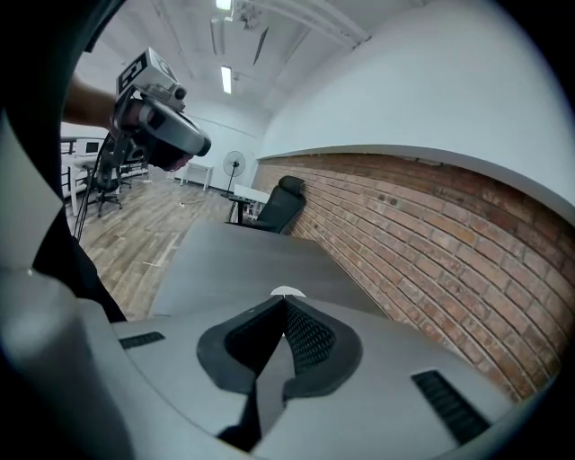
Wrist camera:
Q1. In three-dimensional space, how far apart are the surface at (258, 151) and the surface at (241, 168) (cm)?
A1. 74 cm

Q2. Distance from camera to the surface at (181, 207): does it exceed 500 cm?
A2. No

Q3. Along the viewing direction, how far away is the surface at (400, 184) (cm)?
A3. 52 cm

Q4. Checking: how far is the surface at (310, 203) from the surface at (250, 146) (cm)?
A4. 368 cm

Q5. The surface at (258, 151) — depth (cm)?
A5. 379 cm

